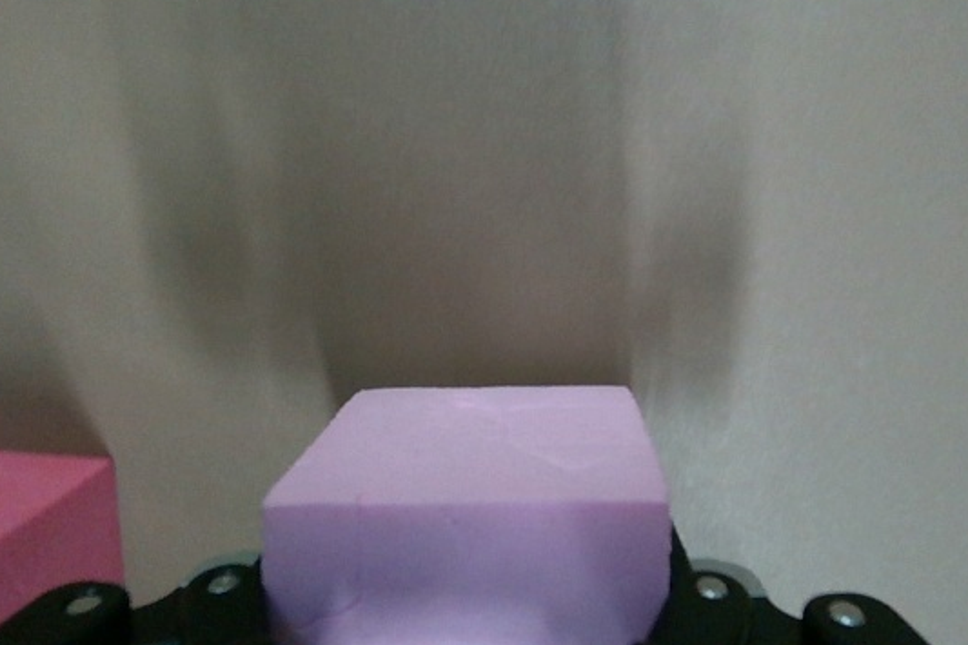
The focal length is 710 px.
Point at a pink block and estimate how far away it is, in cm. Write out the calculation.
Position in the image: (467, 540)
Edges: (264, 543), (669, 543)
Size in the image = 669 - 264 = 405 px
Physical size ≈ 6.2 cm
Distance from the camera = focal length · physical size / size in the image = 710 · 6.2 / 405 = 10.9 cm
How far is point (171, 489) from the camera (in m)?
0.189
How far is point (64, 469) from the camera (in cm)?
18.4
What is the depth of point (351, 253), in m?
0.172
